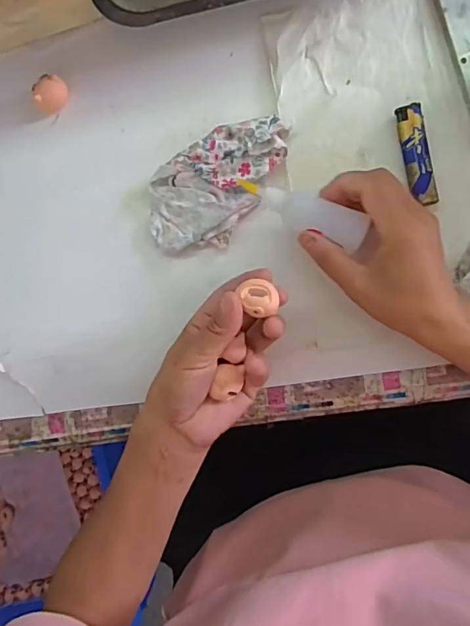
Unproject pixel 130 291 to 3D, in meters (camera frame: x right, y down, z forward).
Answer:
(-0.089, -0.019, 0.407)

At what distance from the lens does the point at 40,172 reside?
1.389 ft

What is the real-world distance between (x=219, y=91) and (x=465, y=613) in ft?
1.378

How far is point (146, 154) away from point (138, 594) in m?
0.370

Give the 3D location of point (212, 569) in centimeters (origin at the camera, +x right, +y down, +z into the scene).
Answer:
(-2.0, 23.1, 42.9)

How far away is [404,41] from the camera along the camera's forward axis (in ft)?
1.284

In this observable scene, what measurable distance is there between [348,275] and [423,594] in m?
0.219

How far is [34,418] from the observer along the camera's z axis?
0.419 metres

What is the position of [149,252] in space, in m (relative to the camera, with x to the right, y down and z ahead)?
(-0.072, -0.051, 0.404)

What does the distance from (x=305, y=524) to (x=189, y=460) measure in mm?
139

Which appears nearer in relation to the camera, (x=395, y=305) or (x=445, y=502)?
(x=395, y=305)

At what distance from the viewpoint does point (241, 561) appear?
42.0 centimetres

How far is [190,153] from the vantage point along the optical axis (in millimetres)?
390

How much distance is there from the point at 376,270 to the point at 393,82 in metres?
0.175

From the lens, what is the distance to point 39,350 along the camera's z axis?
1.343 feet

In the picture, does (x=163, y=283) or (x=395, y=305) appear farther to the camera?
(x=163, y=283)

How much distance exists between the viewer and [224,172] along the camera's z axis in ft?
1.292

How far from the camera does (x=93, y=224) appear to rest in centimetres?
41.3

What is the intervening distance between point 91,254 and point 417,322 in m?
0.268

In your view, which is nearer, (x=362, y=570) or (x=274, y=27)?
(x=362, y=570)

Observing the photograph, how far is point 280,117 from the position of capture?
396 mm
